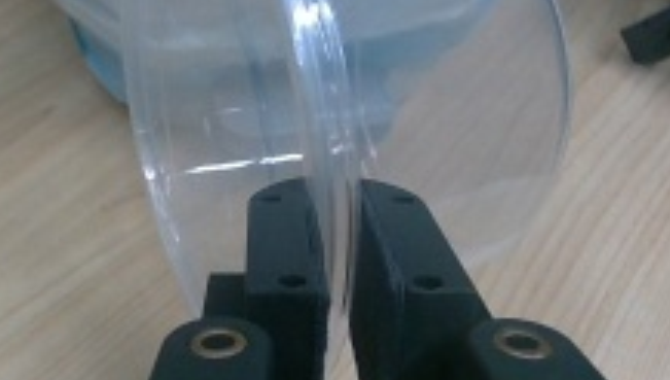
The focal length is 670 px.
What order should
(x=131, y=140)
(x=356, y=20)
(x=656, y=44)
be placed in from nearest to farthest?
(x=356, y=20)
(x=131, y=140)
(x=656, y=44)

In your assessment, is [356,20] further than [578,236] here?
No

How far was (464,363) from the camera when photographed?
0.242ft

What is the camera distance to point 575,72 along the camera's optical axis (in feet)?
1.135

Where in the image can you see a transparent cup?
(341, 78)

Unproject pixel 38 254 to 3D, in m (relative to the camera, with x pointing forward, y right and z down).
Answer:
(0.230, -0.106, 0.023)

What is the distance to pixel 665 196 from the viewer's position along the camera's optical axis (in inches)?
11.66

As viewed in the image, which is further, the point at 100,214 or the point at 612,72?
the point at 612,72

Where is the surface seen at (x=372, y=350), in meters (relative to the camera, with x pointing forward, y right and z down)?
(0.090, 0.005, 0.022)

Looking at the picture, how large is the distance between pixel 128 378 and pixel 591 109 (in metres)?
0.242

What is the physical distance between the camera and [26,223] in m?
0.238

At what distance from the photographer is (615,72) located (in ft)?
1.148

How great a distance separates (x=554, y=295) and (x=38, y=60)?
0.788ft

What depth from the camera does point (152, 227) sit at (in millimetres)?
245

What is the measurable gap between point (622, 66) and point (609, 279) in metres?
0.139

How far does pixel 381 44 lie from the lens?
19.3 centimetres

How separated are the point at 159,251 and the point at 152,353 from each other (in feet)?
0.135

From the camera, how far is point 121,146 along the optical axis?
269mm
